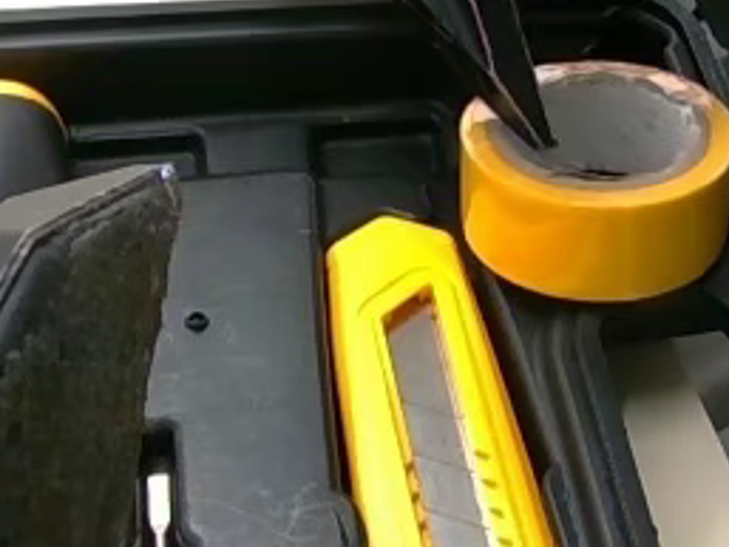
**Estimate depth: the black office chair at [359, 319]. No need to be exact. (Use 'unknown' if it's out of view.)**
unknown

**Do you see a yellow tape roll anywhere?**
yep

